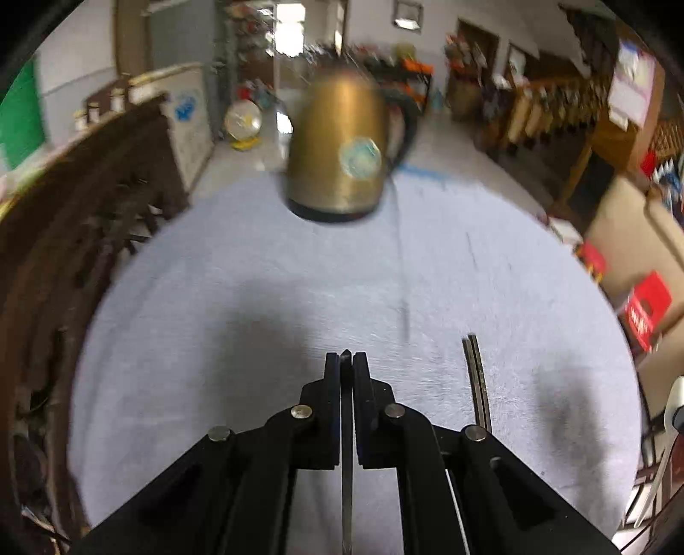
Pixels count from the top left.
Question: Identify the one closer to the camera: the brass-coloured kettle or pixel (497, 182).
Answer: brass-coloured kettle

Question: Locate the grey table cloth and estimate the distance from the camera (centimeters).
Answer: (257, 299), 31.7 centimeters

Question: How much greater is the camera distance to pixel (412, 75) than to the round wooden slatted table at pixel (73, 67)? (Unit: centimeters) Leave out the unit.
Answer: not in frame

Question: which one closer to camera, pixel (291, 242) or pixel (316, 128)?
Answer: pixel (316, 128)

